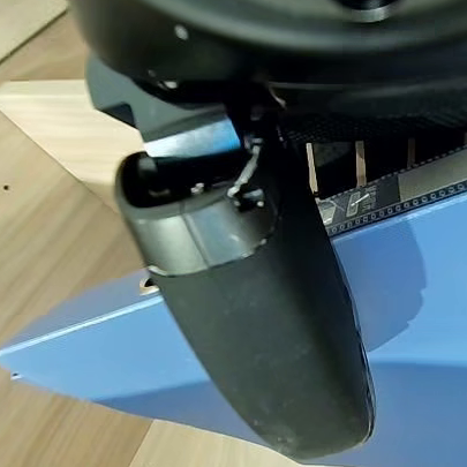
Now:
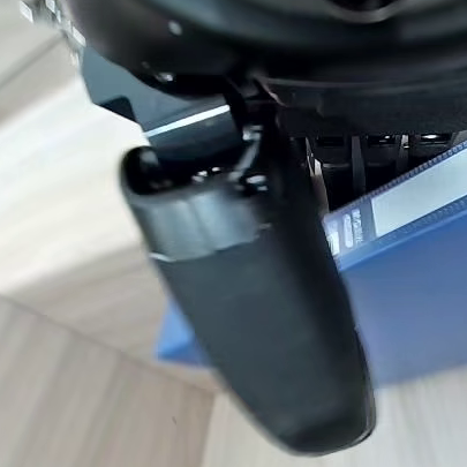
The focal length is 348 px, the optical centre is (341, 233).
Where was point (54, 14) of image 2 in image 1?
hidden
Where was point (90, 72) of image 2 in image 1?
on the gripper
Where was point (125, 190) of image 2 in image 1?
on the gripper
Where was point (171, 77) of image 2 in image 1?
on the gripper
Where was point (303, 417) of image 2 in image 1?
on the gripper
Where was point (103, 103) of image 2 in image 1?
on the gripper
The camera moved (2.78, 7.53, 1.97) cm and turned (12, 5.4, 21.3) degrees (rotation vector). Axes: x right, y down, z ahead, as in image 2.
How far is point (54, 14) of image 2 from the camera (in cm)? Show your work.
Same point in image 1: hidden, so can't triangulate
Estimated depth ≈ 15.7 cm
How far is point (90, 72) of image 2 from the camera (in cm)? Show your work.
Same point in image 1: it moves with the camera, so can't triangulate
Estimated depth ≈ 6.5 cm
